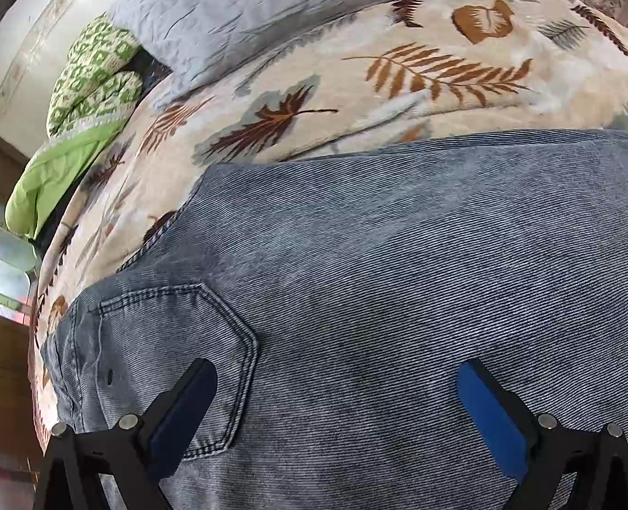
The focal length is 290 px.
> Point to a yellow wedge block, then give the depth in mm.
I don't see any yellow wedge block in this image.
> Where in the image can you see the pants?
(406, 285)
> Need depth of the cream blanket near (383, 77) from the camera. (in mm) Reply in plain English.
Somewhere near 221 millimetres.
